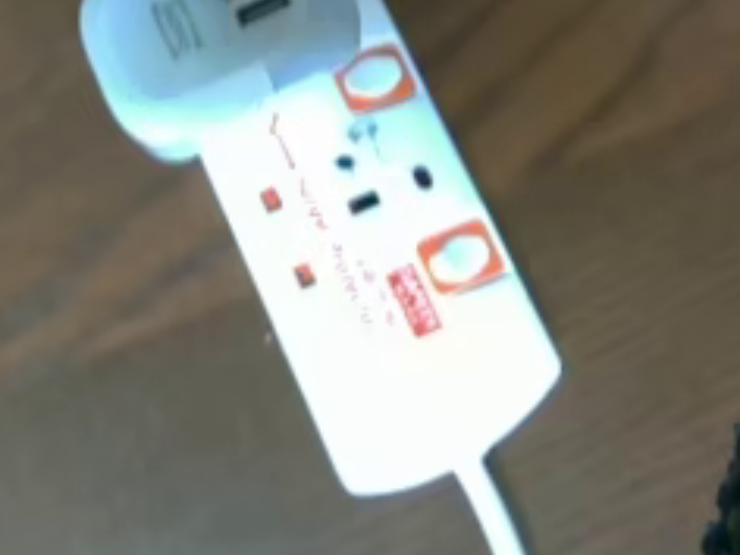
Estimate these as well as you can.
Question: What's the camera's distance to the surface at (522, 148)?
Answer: approximately 12.3 inches

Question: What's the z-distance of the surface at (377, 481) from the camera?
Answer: approximately 10.9 inches

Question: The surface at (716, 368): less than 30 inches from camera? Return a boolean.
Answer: true

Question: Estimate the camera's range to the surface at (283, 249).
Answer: approximately 11.0 inches

